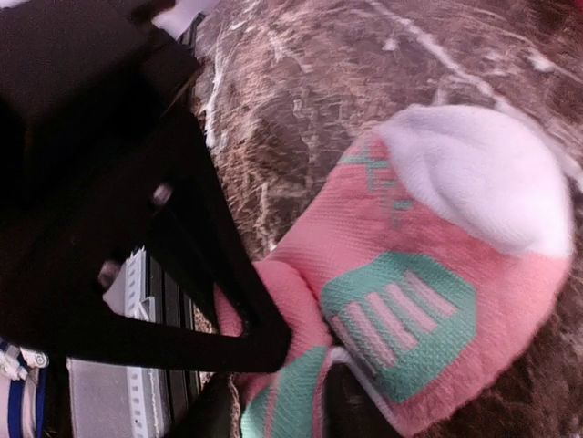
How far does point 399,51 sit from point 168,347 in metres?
0.146

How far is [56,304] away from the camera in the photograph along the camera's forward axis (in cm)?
4.5

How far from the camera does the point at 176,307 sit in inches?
7.97

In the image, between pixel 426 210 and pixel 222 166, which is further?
pixel 222 166

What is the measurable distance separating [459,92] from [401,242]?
0.063 meters

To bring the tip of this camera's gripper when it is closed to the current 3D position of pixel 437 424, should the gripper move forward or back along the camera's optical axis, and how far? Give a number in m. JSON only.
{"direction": "back", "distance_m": 0.020}

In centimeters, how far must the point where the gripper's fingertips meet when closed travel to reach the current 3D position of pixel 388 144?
8.5

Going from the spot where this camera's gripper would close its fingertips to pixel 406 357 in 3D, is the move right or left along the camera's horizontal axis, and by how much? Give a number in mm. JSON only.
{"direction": "right", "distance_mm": 34}

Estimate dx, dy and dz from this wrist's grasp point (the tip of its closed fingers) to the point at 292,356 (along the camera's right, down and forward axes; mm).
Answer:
(3, -10, -5)

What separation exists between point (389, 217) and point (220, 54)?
254 mm

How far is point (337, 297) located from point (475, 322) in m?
0.045

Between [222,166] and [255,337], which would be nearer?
[255,337]

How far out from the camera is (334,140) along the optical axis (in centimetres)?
13.9

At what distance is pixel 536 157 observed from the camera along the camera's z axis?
70 mm

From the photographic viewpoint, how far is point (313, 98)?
15.7 cm

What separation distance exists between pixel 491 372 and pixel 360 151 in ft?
0.274

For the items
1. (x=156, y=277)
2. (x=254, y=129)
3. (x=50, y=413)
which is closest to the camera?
(x=254, y=129)

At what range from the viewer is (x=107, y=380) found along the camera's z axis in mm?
286

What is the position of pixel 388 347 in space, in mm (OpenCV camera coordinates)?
(30, 37, 82)

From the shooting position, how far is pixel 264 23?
0.733 feet

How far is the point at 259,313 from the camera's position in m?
0.086

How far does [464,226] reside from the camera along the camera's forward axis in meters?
0.077

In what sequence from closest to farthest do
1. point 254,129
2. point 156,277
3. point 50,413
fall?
point 254,129
point 156,277
point 50,413

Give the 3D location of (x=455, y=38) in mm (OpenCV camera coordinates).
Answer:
(72, -76, 102)

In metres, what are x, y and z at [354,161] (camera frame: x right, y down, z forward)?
(0.026, -0.020, 0.108)

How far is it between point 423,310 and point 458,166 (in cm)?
4.3
